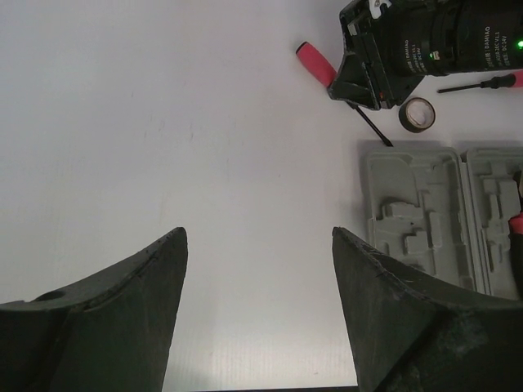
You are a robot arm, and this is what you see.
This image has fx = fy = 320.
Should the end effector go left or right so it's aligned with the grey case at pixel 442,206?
right
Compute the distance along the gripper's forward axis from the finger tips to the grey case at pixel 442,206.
~152mm
